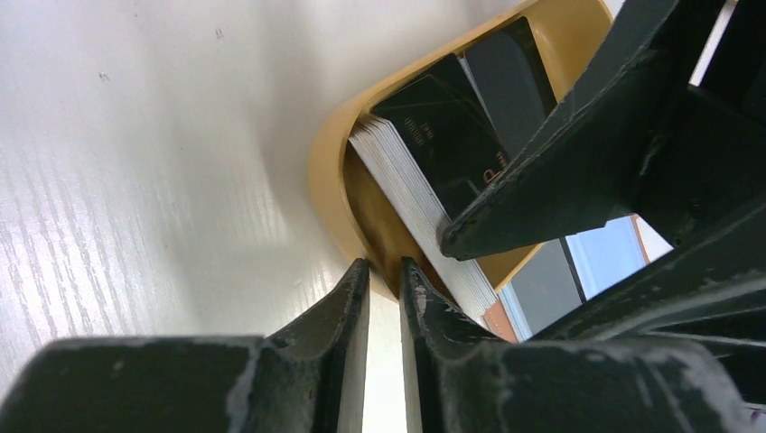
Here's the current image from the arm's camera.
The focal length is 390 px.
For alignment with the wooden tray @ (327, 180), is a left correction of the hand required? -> Yes
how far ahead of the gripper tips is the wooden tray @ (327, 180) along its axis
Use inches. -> 1.0 inches
